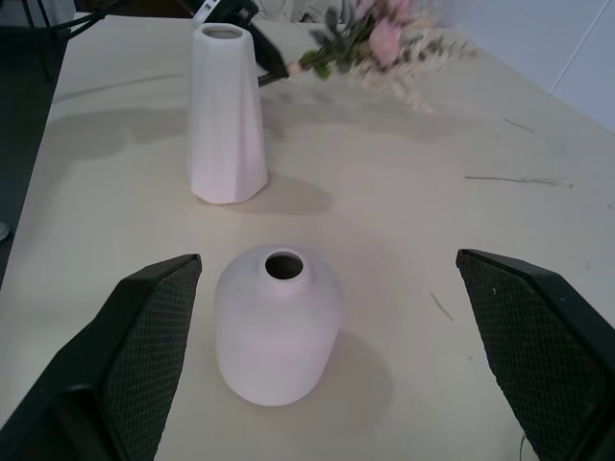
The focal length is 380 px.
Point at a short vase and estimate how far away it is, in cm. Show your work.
Position in the image: (280, 322)
Endpoints: (215, 325), (339, 325)
Size in the image = 339 - 215 = 124 px
Actual size ≈ 6.3 cm
Distance from the camera = focal length · actual size / size in the image = 380 · 6.3 / 124 = 19.3 cm
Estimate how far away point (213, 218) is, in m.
0.337
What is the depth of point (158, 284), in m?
0.074
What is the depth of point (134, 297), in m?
0.070
